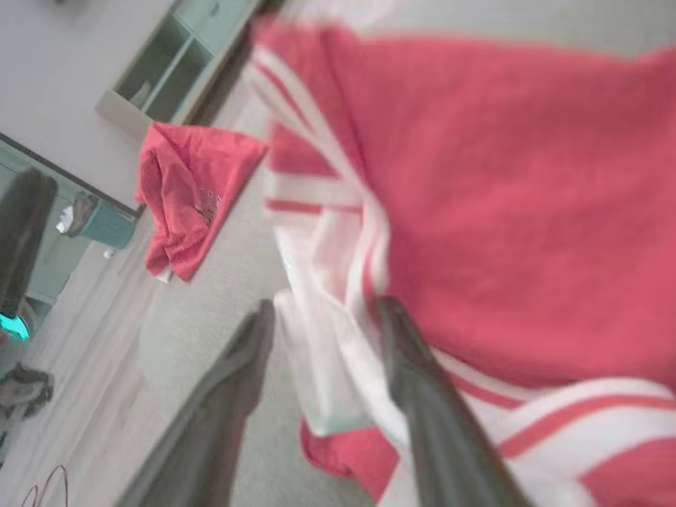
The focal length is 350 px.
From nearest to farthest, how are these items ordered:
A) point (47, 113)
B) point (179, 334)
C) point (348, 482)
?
point (348, 482) < point (179, 334) < point (47, 113)

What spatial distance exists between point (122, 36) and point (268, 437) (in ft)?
8.103

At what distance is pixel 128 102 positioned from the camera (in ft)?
5.865

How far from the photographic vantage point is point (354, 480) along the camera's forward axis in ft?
0.510

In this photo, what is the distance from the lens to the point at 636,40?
0.508 feet

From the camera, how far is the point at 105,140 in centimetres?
193.6

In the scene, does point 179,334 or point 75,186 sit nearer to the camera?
point 179,334

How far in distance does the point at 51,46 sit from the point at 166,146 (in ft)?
6.929

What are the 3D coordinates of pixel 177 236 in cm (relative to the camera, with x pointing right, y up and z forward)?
(-18.3, 2.0, 38.7)

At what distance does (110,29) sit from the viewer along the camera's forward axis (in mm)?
1890

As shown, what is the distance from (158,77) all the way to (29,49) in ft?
2.024

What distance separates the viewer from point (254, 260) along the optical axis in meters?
0.291

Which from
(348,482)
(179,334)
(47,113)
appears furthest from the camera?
(47,113)

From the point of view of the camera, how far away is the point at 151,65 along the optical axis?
6.087 ft

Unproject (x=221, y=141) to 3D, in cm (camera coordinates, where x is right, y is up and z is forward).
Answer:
(-12.5, 11.9, 37.6)

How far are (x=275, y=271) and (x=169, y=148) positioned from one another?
0.203 m

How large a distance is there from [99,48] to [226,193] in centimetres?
217.5

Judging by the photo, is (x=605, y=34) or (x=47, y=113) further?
(x=47, y=113)

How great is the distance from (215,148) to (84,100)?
2.063m

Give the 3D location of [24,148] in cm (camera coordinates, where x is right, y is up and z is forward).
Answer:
(-162.3, 54.7, 171.3)

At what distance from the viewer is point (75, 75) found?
1.811m

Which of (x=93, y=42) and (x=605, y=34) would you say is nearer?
(x=605, y=34)

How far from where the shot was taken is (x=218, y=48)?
2.014 metres
